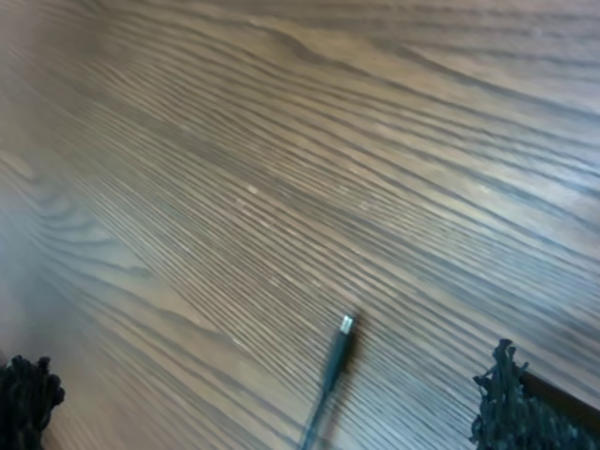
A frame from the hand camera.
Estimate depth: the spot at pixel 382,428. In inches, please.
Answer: 7.5 inches
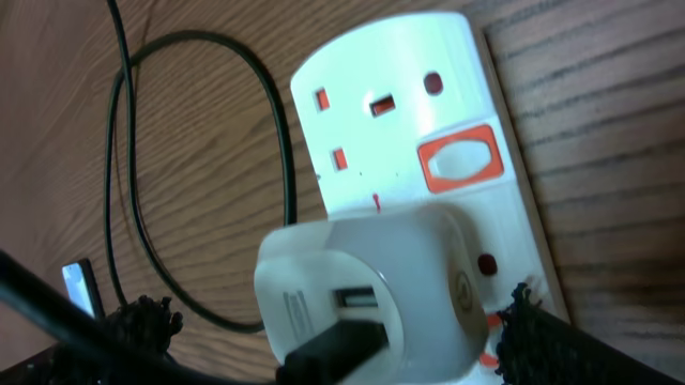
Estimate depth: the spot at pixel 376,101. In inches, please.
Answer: 4.3 inches
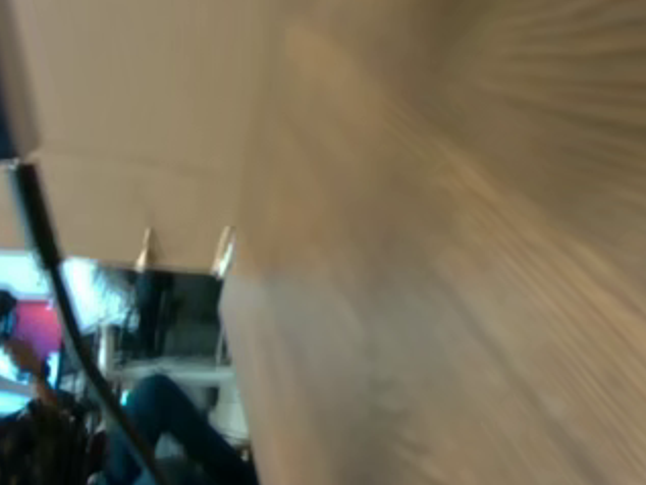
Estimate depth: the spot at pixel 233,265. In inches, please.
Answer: 35.6 inches
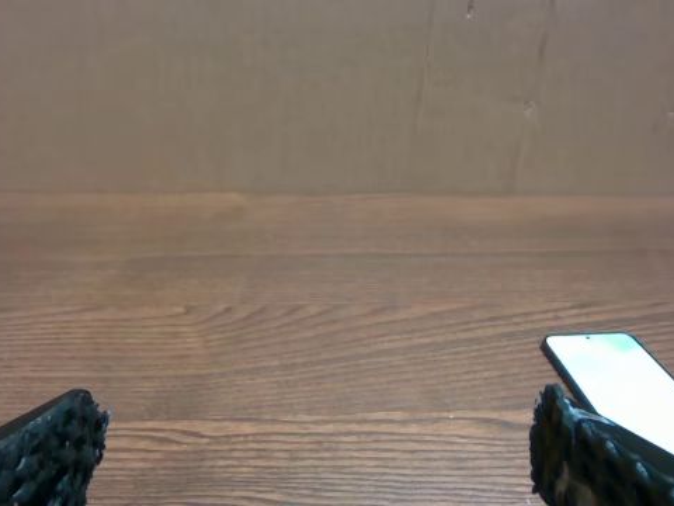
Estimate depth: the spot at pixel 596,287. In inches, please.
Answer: 17.6 inches
